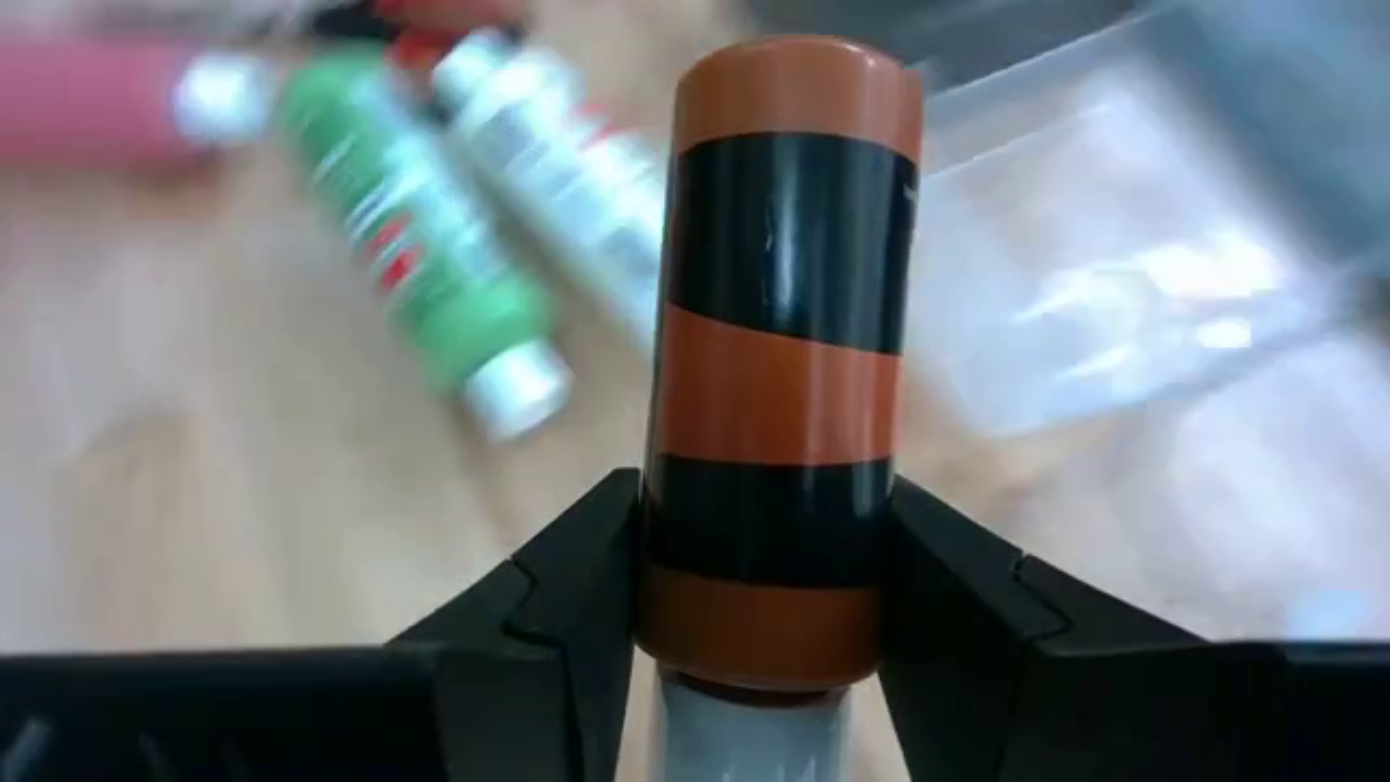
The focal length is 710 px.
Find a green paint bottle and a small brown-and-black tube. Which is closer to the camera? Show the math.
Green paint bottle: at (465, 303), depth ~ 24.9 cm
Small brown-and-black tube: at (798, 107), depth ~ 8.3 cm
Compare the depths: 8.3 < 24.9
Closer to the camera: small brown-and-black tube
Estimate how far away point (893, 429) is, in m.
0.090
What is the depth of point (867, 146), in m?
0.084
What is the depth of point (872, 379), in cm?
8.6
